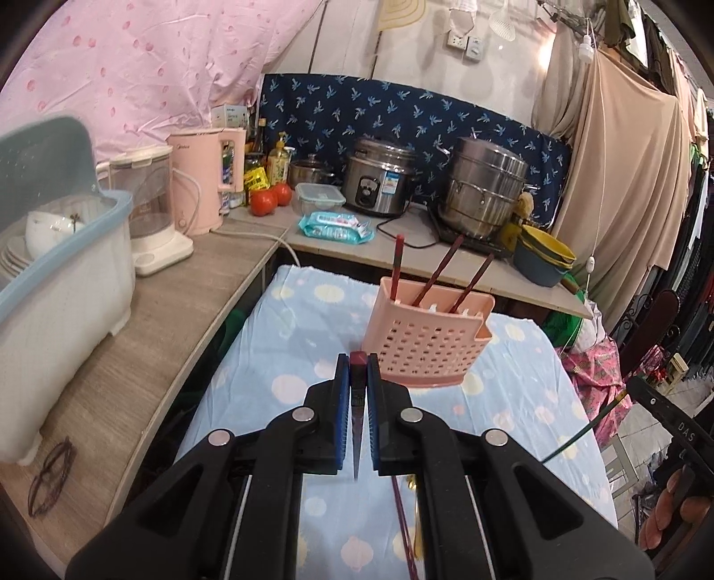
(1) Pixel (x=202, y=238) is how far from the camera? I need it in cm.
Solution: approx. 54.5 centimeters
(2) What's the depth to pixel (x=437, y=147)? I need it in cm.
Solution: approx. 101.7 centimeters
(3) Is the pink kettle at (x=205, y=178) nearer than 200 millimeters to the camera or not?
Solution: no
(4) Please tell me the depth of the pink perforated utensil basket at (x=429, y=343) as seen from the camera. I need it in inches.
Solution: approx. 14.0 inches
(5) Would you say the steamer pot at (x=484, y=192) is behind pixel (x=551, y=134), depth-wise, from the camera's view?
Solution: no
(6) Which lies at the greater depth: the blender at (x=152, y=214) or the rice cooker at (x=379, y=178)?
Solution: the rice cooker
